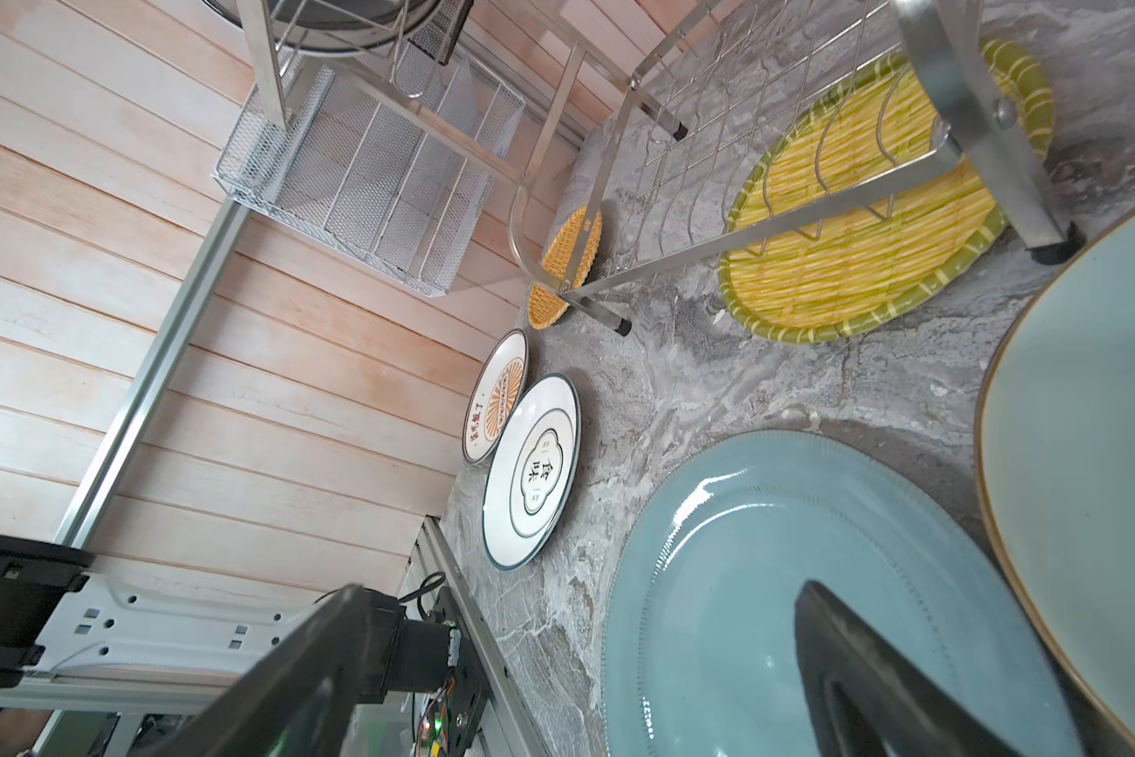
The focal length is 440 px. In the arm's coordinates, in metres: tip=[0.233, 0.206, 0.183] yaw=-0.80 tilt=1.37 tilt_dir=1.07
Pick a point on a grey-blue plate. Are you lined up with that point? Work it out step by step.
Grey-blue plate: pixel (764, 584)
Where the gripper would land, going straight down: (935, 685)
Offset right in the picture ~ -0.055 m
Offset up in the picture ~ 0.047 m
Picture right, in the arm's axes = (cos(yaw), sin(yaw)) = (cos(-0.80), sin(-0.80)) = (0.697, -0.717)
Picture up, in the arm's axes = (-sin(yaw), cos(yaw)) = (0.717, 0.697)
Move = offset right * picture right + offset up * picture up = -0.055 * (0.697, -0.717) + 0.047 * (0.717, 0.697) = (-0.005, 0.072) m
New position = tip + move = (0.233, 0.206) + (-0.005, 0.072) = (0.228, 0.278) m
Distance to move = sqrt((-0.005)**2 + 0.072**2) = 0.072 m
Lined up (within 0.02 m)? 0.072 >= 0.02, so no
